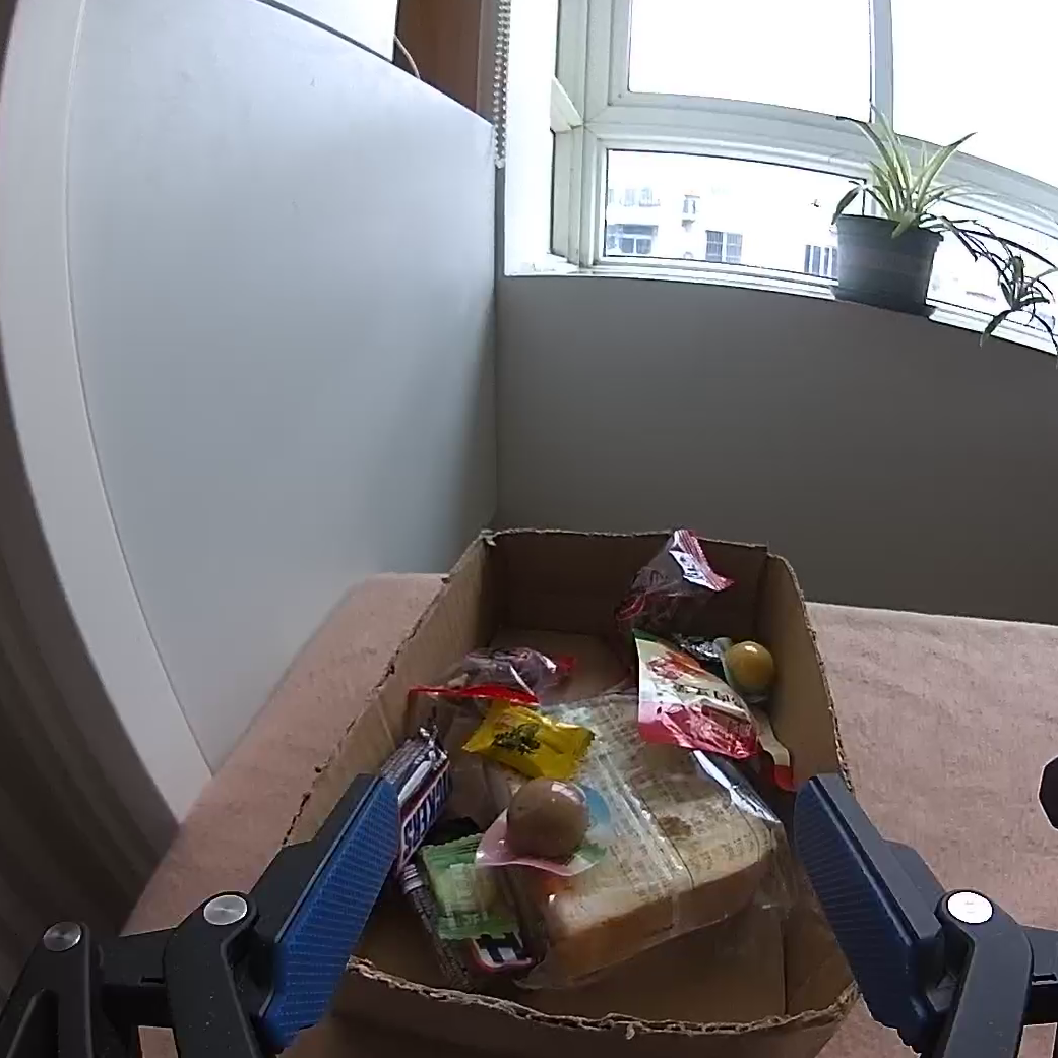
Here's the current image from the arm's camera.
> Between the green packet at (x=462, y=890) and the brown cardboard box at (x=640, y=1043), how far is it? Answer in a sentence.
The brown cardboard box and the green packet at (x=462, y=890) are 7.9 cm apart.
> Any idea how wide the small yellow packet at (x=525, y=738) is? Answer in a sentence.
The small yellow packet at (x=525, y=738) measures 2.5 cm across.
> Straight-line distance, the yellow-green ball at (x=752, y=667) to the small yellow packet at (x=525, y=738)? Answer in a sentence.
The real-world distance between the yellow-green ball and the small yellow packet at (x=525, y=738) is approximately 11.7 cm.
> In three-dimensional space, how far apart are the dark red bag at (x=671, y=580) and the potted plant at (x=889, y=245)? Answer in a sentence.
Going straight from the dark red bag to the potted plant covers 61.7 cm.
